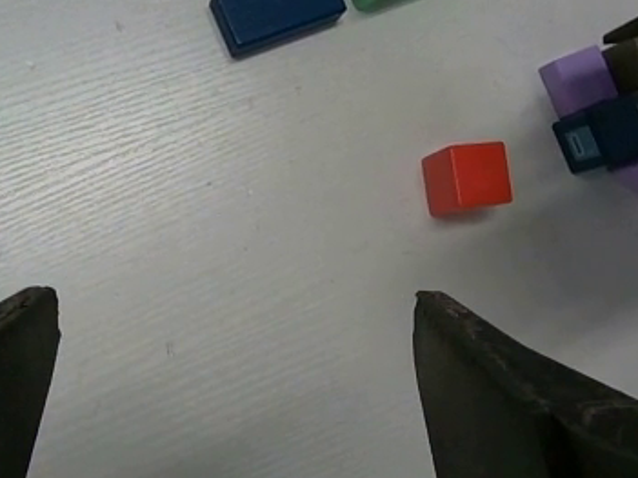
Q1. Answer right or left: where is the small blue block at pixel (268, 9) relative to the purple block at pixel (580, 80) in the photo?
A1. left

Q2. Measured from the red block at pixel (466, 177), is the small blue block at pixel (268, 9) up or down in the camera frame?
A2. up

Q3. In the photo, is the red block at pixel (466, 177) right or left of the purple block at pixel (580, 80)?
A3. left

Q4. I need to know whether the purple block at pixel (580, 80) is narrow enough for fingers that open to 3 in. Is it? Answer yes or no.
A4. yes

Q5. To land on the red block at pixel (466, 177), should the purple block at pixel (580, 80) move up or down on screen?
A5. down

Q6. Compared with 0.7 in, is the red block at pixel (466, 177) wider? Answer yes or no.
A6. yes

